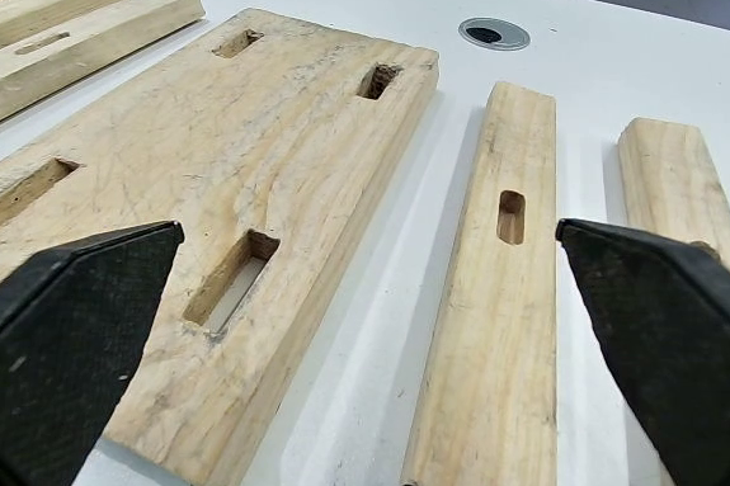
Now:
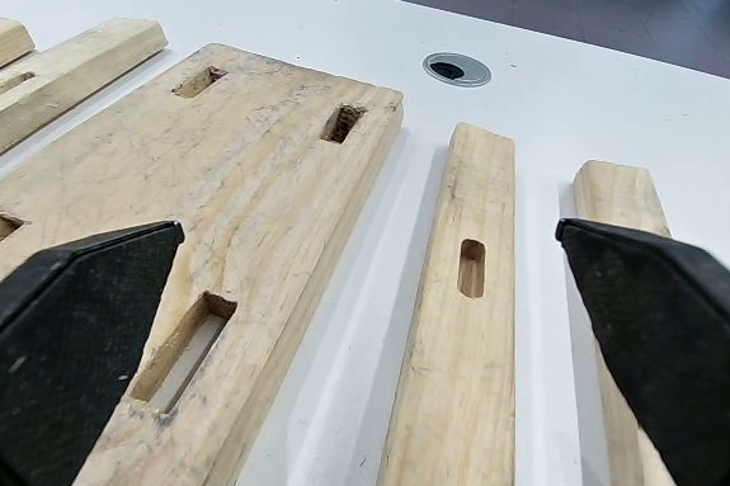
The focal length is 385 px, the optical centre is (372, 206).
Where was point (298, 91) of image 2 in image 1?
[334, 52]
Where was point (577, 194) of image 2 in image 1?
[621, 152]
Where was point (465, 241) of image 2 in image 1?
[504, 192]
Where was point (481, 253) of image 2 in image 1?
[521, 204]
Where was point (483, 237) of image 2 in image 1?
[523, 189]
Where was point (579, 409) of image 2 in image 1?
hidden
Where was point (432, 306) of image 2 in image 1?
[470, 250]
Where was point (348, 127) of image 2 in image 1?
[383, 86]
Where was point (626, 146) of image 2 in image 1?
[675, 108]
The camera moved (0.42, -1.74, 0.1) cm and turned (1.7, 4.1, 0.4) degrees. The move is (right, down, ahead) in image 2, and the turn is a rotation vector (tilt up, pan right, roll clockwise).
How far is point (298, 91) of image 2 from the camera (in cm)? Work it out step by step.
Match in image 1: (334, 52)
Lens distortion: small
Corrected for the turn = (334, 52) rotated by (-1.7, -4.1, -0.4) degrees = (305, 64)
Shift in y = 64 - 91 = -27 px
Pixels from centre = 64 - 206 = -142 px
Depth = (focal length * move down - pixels from centre * move ahead) / shift = (385 * (-1.74) - (-142) * 0.1) / (-27) = (-669.9 - (-14.2)) / (-27) = -655.7 / (-27) = 24.3 cm
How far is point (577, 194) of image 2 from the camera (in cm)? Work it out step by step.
Match in image 1: (621, 152)
Lens distortion: small
Corrected for the turn = (621, 152) rotated by (-1.7, -4.1, -0.4) degrees = (582, 164)
Shift in y = 164 - 194 = -30 px
Pixels from centre = 164 - 206 = -42 px
Depth = (focal length * move down - pixels from centre * move ahead) / shift = (385 * (-1.74) - (-42) * 0.1) / (-30) = (-669.9 - (-4.2)) / (-30) = -665.7 / (-30) = 22.2 cm
